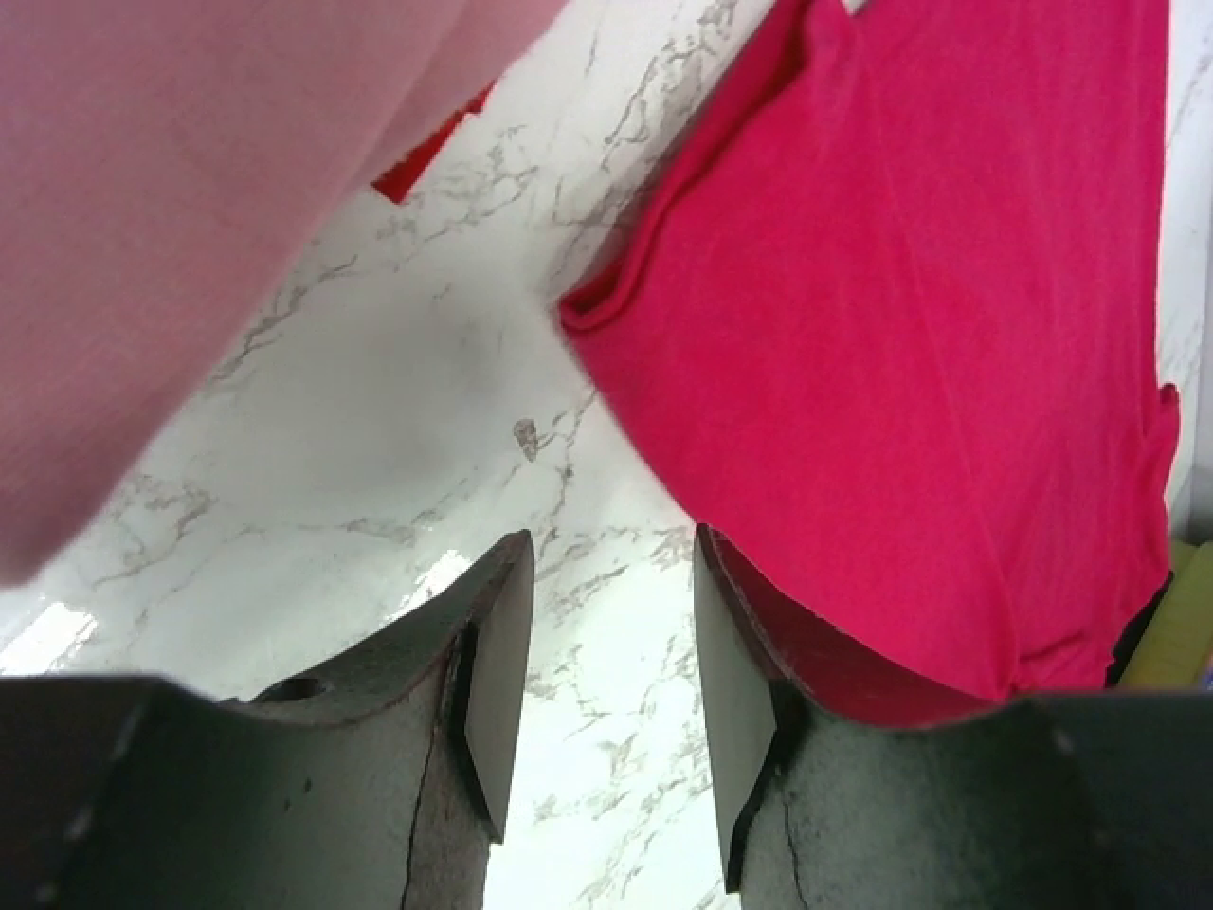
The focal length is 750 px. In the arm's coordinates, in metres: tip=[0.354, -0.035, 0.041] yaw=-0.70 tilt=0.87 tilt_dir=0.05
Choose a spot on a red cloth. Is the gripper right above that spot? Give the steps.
Red cloth: pixel (865, 332)
Going straight down, the gripper lands at: (518, 504)
Offset right in the image ≈ 0.133 m
Offset up in the image ≈ 0.026 m
Image right, in the arm's axes = (cos(yaw), sin(yaw)) = (cos(-0.70), sin(-0.70)) = (0.765, -0.644)
Image up, in the arm's axes = (-sin(yaw), cos(yaw)) = (0.644, 0.765)
Move = offset right × image right + offset up × image up = 0.133 × (0.765, -0.644) + 0.026 × (0.644, 0.765) = (0.118, -0.066) m
New position = tip + move = (0.354, -0.035) + (0.118, -0.066) = (0.472, -0.101) m
Length of the move = √(0.118² + (-0.066)²) = 0.135 m
Lined up (within 0.02 m)? 0.135 ≥ 0.02, so no
